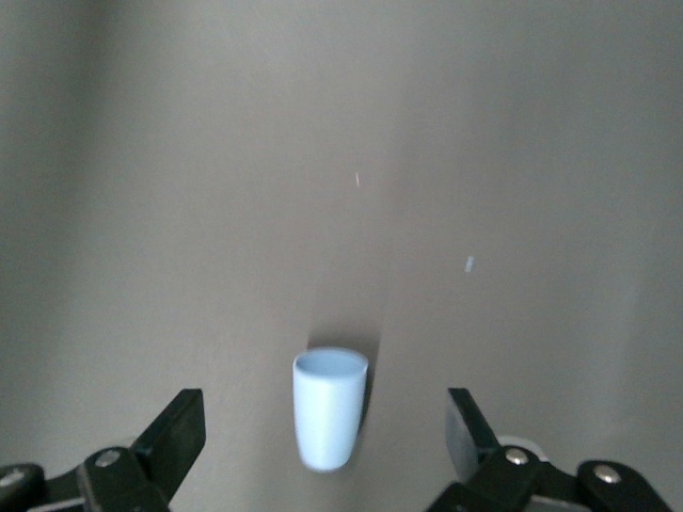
### What depth would a depth sensor at the camera report for point <312, 67>? Tell me briefly.
Roughly 0.461 meters.

### Camera distance of point <355, 395>? Tell me briefly.
Around 0.410 meters.

### distance from camera to point <326, 114>? Tell me briefly.
Close to 0.463 meters.

